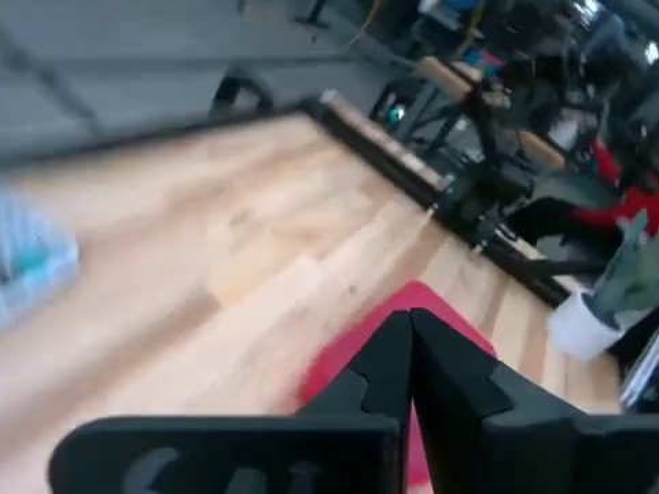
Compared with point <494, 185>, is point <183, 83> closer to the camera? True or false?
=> false
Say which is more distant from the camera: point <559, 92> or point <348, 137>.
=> point <348, 137>
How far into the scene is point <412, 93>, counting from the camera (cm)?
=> 259.2
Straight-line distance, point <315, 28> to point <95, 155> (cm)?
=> 425.5
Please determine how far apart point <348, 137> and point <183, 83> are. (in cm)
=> 205.9
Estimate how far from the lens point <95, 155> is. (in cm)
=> 50.4
